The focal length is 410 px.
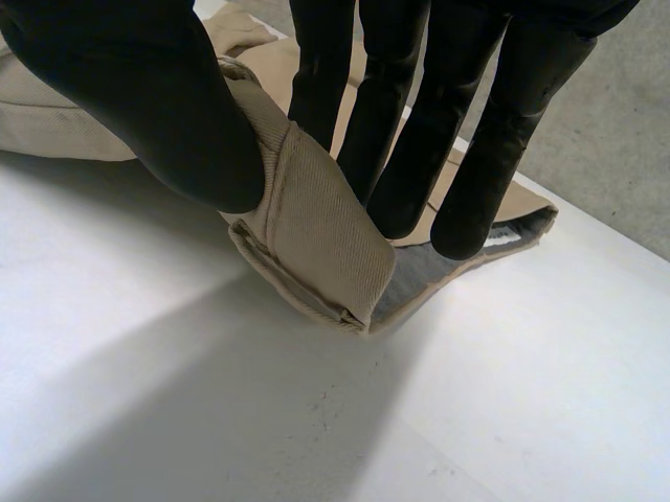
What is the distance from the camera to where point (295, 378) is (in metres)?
0.16

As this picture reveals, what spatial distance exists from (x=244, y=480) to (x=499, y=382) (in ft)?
0.44

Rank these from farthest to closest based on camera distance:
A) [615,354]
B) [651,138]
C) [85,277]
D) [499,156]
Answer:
[651,138]
[615,354]
[85,277]
[499,156]

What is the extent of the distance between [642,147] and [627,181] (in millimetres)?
45

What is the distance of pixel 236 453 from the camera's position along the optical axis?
12.7cm

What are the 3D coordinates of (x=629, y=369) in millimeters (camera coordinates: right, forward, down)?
(191, 261, 78)

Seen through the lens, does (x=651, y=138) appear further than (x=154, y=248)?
Yes

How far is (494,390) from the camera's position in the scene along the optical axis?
0.20 metres

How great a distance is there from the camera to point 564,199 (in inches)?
23.31

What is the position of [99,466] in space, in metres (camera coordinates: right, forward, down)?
(-0.063, 0.111, 0.060)

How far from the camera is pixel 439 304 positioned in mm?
232

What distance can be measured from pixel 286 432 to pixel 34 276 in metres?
0.10

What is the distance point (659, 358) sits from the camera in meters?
0.29

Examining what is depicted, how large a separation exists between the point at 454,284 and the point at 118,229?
18.8 cm

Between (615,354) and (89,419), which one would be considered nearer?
(89,419)

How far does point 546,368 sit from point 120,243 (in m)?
0.23

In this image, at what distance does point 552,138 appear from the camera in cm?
57.6

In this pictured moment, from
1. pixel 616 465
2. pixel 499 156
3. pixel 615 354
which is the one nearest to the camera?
pixel 499 156

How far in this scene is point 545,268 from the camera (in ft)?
1.11

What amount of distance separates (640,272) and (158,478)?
51.6 cm

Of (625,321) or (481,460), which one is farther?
(625,321)

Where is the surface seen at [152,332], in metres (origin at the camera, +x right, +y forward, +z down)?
(-0.064, 0.147, 0.030)

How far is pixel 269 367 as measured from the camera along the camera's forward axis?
15.5 centimetres
